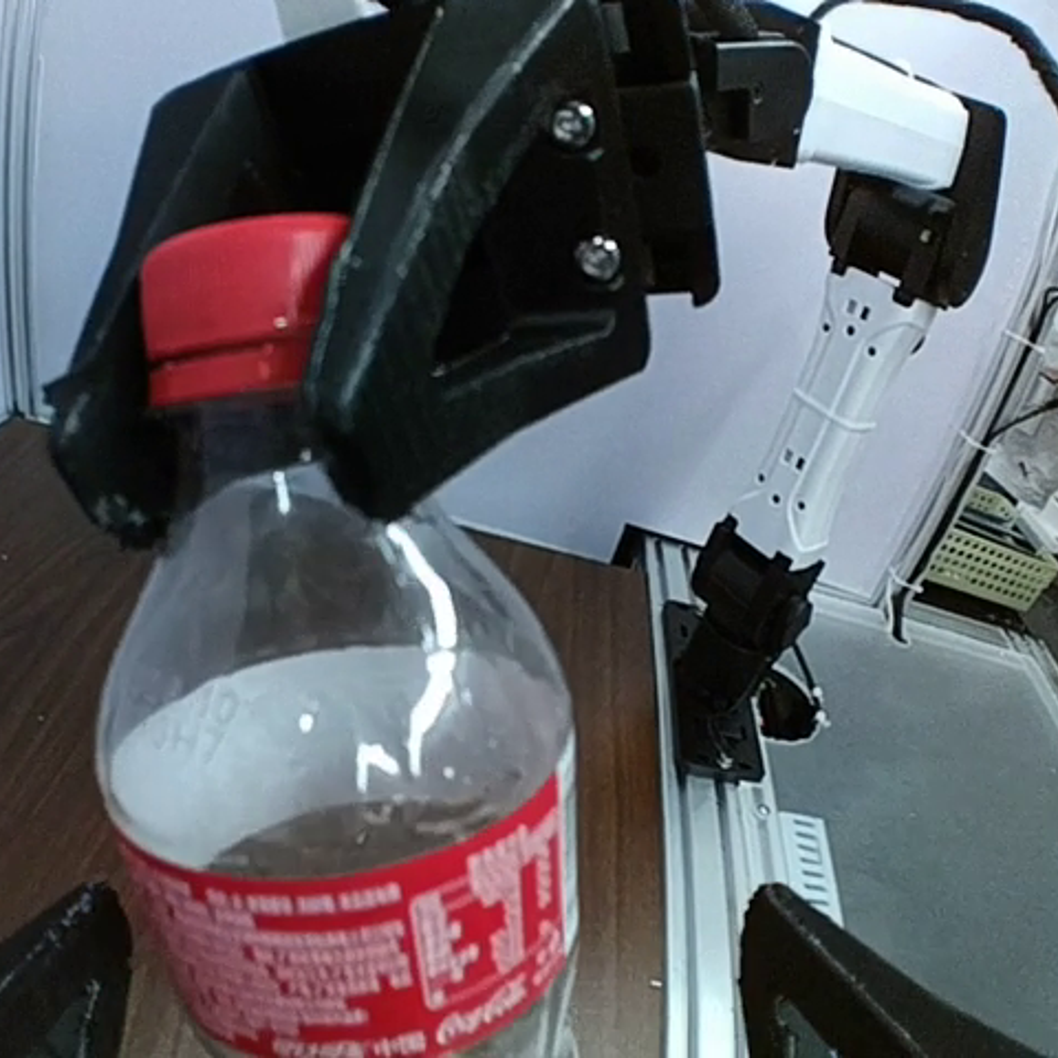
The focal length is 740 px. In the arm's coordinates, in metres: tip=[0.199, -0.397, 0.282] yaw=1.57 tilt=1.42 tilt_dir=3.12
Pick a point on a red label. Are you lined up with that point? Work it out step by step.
Red label: pixel (419, 957)
Where the gripper would land if lowered straight down: (434, 936)
Error right in the picture ≈ -0.005 m
Error up in the picture ≈ -0.015 m
Picture right, in the arm's axes = (cos(yaw), sin(yaw)) = (cos(1.57), sin(1.57)) = (0.001, 1.000)
Picture up, in the arm's axes = (-sin(yaw), cos(yaw)) = (-1.000, 0.001)
Move = error right × picture right + error up × picture up = -0.005 × (0.001, 1.000) + (-0.015) × (-1.000, 0.001) = (0.015, -0.005) m
New position = tip + move = (0.199, -0.397) + (0.015, -0.005) = (0.214, -0.402) m
Length of the move = √(0.015² + (-0.005)²) = 0.016 m
Lined up (within 0.02 m)? 0.016 < 0.02, so yes
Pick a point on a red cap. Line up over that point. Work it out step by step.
Red cap: pixel (234, 292)
Where the gripper would land if lowered straight down: (434, 936)
Error right in the picture ≈ -0.032 m
Error up in the picture ≈ 0.021 m
Picture right, in the arm's axes = (cos(yaw), sin(yaw)) = (cos(1.57), sin(1.57)) = (0.001, 1.000)
Picture up, in the arm's axes = (-sin(yaw), cos(yaw)) = (-1.000, 0.001)
Move = error right × picture right + error up × picture up = -0.032 × (0.001, 1.000) + 0.021 × (-1.000, 0.001) = (-0.021, -0.032) m
New position = tip + move = (0.199, -0.397) + (-0.021, -0.032) = (0.178, -0.429) m
Length of the move = √((-0.021)² + (-0.032)²) = 0.038 m
Lined up to begin with (within 0.02 m)? 0.038 ≥ 0.02, so no
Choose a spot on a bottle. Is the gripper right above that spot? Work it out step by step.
Bottle: pixel (336, 726)
Where the gripper would land if lowered straight down: (434, 936)
Error right in the picture ≈ -0.016 m
Error up in the picture ≈ -0.002 m
Picture right, in the arm's axes = (cos(yaw), sin(yaw)) = (cos(1.57), sin(1.57)) = (0.001, 1.000)
Picture up, in the arm's axes = (-sin(yaw), cos(yaw)) = (-1.000, 0.001)
Move = error right × picture right + error up × picture up = -0.016 × (0.001, 1.000) + (-0.002) × (-1.000, 0.001) = (0.002, -0.016) m
New position = tip + move = (0.199, -0.397) + (0.002, -0.016) = (0.201, -0.413) m
Length of the move = √(0.002² + (-0.016)²) = 0.016 m
Lined up (within 0.02 m)? 0.016 < 0.02, so yes
